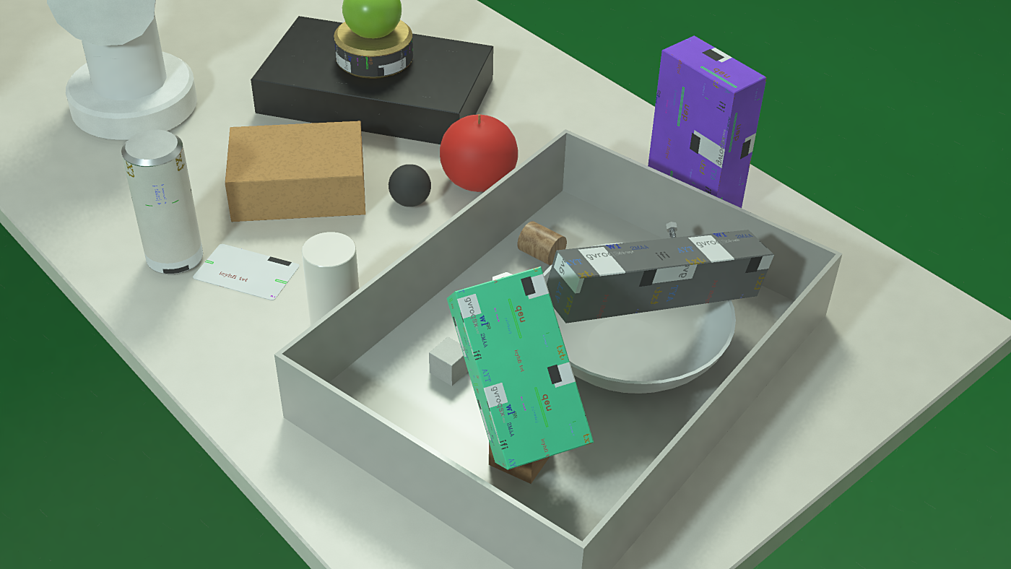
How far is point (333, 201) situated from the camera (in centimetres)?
121.8

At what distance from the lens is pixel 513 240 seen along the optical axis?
120.6 centimetres

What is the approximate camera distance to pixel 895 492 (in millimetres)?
2037

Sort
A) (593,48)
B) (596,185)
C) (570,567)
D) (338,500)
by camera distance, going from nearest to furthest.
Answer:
(570,567) → (338,500) → (596,185) → (593,48)

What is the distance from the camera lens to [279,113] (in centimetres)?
135.3

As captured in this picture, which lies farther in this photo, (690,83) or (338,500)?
(690,83)

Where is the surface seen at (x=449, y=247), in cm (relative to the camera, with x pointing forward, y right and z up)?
(112.8, -5.1, 3.4)

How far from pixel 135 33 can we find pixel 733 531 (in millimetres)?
763

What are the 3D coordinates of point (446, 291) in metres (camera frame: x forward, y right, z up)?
(1.149, -0.055, -0.006)

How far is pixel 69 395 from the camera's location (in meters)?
2.157

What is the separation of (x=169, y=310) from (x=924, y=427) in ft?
4.818

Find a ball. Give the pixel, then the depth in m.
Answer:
(409, 185), 1.216 m

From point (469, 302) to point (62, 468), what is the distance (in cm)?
137.5

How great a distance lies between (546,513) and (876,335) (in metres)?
0.369

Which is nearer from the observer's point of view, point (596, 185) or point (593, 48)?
point (596, 185)

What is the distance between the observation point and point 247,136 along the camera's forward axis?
4.088ft

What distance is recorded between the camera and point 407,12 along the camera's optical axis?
60.26 inches

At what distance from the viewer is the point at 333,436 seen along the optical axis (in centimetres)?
99.6
